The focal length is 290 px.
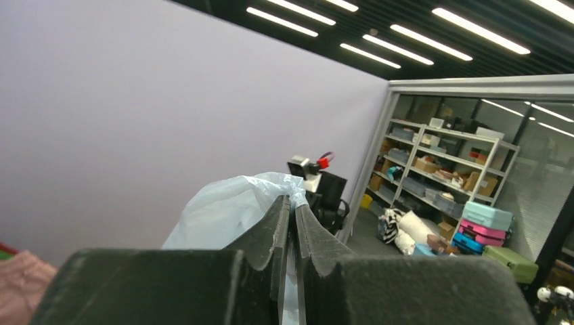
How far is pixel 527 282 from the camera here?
3.032m

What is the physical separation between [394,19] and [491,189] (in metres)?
2.377

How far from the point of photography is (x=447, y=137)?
4.373 metres

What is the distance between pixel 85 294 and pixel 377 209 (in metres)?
5.604

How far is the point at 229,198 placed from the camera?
157 millimetres

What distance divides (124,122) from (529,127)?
14.328 ft

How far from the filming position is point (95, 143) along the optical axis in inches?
28.70

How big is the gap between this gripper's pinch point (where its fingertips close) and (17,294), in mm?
588

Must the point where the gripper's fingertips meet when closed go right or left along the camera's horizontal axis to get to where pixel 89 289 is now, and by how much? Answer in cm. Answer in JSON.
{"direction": "left", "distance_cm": 2.1}

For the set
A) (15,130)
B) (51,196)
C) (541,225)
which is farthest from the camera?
(541,225)

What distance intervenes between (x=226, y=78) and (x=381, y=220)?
3.959 meters

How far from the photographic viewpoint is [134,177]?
0.772 m

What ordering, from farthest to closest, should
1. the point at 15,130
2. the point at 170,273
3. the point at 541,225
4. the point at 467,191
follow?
1. the point at 467,191
2. the point at 541,225
3. the point at 15,130
4. the point at 170,273

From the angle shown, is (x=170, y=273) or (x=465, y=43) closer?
(x=170, y=273)

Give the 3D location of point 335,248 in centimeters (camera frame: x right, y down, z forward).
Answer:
(1.2, 2.4, 8.3)

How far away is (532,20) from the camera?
2.519 meters

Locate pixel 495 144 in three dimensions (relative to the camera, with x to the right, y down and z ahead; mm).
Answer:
(2441, -252, 3467)

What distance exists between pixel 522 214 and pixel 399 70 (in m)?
2.772

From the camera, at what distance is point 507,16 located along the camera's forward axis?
2.548 metres

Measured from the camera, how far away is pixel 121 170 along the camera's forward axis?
760 millimetres

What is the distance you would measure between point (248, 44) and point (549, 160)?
396.0cm

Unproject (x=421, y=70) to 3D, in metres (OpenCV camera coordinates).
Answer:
(2.025, -1.486, 4.555)

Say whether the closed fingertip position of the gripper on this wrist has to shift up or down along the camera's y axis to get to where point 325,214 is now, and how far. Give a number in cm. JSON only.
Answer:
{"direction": "down", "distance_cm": 8.2}

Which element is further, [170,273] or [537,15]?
[537,15]

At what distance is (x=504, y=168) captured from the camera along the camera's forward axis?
11.804 ft

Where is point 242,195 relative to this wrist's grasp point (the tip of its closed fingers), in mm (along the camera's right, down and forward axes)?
(-25, -3, 5)

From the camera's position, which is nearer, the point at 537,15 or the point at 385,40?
the point at 537,15
